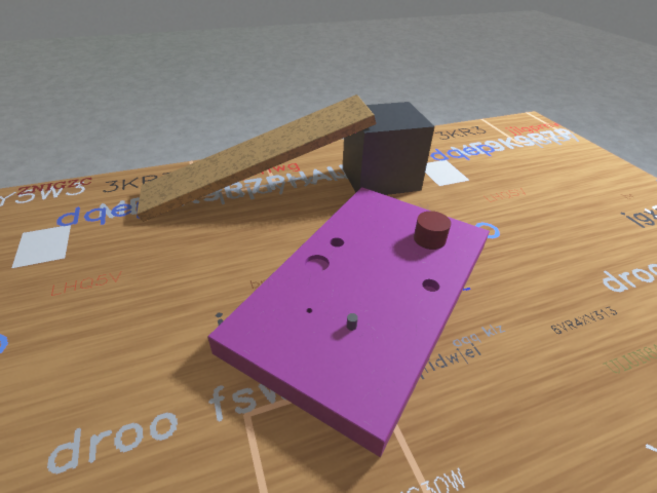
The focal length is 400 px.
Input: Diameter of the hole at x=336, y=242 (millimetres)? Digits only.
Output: 11
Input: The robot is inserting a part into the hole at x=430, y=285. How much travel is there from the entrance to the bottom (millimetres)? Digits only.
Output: 7
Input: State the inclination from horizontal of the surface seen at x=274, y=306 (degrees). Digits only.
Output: 0
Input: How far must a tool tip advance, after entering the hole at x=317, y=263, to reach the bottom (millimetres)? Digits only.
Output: 4
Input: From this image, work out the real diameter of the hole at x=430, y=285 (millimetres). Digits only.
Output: 12
